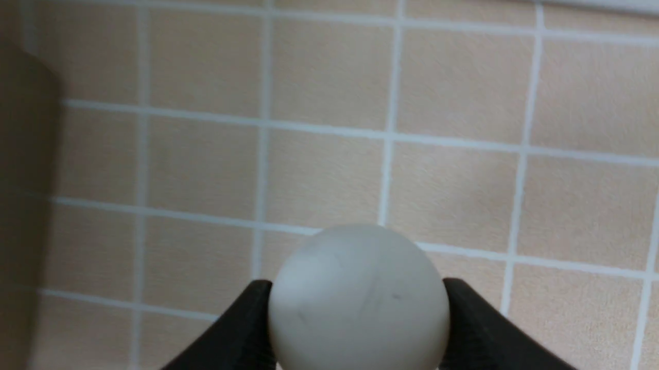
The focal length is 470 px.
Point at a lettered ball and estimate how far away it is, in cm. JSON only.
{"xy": [358, 306], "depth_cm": 8.8}
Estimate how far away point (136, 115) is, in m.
0.17
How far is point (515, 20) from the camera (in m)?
0.15
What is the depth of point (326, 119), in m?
0.16
